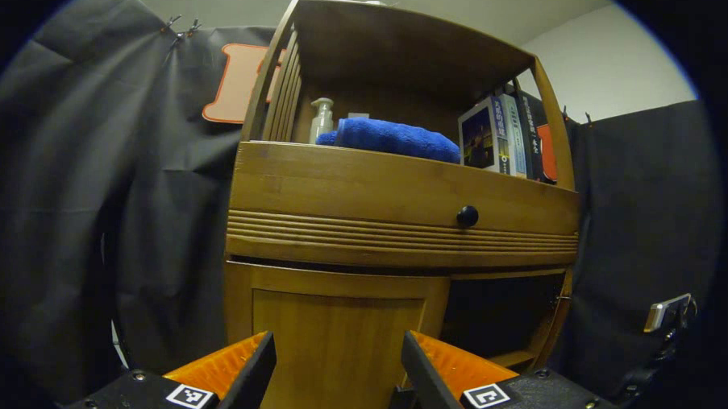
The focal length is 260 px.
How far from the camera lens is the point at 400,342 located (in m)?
0.282

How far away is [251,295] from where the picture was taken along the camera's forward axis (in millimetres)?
250

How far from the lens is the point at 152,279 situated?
0.443 meters

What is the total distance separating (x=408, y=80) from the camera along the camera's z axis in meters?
0.646

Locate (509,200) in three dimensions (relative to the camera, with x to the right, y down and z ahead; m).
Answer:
(0.197, -0.009, 0.308)

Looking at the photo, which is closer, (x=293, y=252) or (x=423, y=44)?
(x=293, y=252)

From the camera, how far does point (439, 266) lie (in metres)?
0.283

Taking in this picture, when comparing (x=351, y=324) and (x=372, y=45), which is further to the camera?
(x=372, y=45)

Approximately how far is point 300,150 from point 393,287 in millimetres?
204

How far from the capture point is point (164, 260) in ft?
1.560

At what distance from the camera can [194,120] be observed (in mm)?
565

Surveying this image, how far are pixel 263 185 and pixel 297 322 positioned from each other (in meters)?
0.181

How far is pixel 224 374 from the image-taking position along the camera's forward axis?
7.7 centimetres

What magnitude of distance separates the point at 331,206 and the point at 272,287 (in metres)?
0.121

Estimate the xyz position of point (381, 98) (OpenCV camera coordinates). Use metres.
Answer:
(0.057, -0.349, 0.690)

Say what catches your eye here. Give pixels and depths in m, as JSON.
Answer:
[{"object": "wooden shoe cabinet", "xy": [388, 188], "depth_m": 0.282}, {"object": "black knob", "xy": [467, 216], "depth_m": 0.281}, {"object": "pump bottle", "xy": [322, 118], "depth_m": 0.503}, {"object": "blue towel", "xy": [388, 137], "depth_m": 0.318}]

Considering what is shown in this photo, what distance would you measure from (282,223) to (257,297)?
0.102 metres

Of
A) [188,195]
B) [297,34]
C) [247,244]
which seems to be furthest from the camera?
[188,195]
